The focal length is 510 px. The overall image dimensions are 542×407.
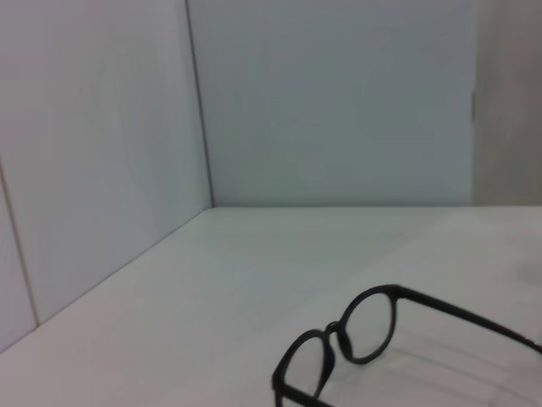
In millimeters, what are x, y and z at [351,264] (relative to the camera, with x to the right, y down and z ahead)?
(95, 64, 568)

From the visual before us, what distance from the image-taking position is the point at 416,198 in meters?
0.747

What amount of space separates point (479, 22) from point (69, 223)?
55.1 centimetres

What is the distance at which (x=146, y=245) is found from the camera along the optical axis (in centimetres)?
66.4

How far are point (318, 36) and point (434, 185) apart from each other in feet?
0.867

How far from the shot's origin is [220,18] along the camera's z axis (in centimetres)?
75.1

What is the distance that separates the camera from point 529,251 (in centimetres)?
55.6

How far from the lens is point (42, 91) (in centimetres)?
49.0

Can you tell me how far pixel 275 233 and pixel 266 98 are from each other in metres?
0.210

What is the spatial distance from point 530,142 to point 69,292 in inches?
23.68

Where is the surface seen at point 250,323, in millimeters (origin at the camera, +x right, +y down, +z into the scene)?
(-14, 105, 464)

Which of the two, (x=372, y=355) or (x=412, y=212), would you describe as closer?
(x=372, y=355)

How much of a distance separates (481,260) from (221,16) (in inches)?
19.13

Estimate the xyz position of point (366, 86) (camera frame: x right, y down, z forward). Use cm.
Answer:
(14.0, -16.6, 71.9)

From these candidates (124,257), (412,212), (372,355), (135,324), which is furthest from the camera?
(412,212)

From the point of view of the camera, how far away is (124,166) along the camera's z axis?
61.5 centimetres

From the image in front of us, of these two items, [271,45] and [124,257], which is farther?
[271,45]

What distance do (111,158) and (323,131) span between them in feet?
1.026

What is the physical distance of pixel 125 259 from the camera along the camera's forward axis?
62.1 centimetres

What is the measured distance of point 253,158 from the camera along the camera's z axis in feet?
2.624

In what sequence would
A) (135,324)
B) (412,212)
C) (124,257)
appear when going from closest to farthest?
1. (135,324)
2. (124,257)
3. (412,212)

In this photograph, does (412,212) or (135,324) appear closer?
(135,324)

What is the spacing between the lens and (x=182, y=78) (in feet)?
2.454
